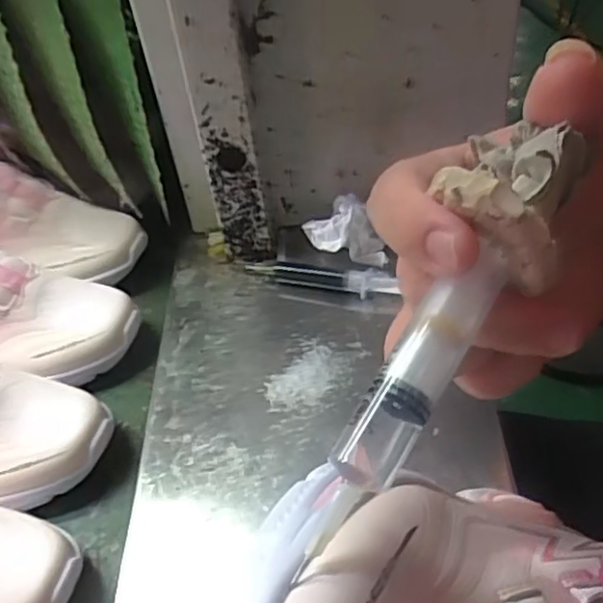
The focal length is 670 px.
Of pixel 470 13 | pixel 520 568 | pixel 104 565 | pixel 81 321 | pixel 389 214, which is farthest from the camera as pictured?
pixel 81 321

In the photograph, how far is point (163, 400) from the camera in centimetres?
47.2

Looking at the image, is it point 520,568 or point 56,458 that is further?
point 56,458

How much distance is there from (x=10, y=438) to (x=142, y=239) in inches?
8.17

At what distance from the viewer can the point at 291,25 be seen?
0.482 meters

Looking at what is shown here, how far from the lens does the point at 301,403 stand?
1.493 ft

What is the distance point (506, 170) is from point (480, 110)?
1.218 feet

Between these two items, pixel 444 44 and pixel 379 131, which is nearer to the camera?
pixel 444 44

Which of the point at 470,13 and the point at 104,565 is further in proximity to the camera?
the point at 470,13

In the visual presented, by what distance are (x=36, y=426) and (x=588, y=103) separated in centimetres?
39.8

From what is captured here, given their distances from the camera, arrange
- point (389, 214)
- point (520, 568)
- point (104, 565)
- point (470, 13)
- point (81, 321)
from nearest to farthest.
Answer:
point (389, 214) < point (520, 568) < point (104, 565) < point (470, 13) < point (81, 321)

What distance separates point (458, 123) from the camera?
0.535 m

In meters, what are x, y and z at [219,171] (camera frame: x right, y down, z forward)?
(-0.060, -0.095, 0.513)

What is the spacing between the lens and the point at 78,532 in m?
0.437

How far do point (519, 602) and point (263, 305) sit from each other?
0.370 metres

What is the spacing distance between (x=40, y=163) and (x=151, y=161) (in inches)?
4.03

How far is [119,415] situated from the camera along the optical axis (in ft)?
1.636

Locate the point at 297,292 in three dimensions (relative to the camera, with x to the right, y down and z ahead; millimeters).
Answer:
(-3, -7, 541)

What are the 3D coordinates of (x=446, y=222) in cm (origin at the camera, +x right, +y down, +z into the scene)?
(3.5, -1.9, 16.2)

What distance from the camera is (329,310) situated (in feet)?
1.722

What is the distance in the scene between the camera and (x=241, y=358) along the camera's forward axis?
0.491 meters

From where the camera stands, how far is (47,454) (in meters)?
0.434

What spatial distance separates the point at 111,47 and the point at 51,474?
0.295 meters
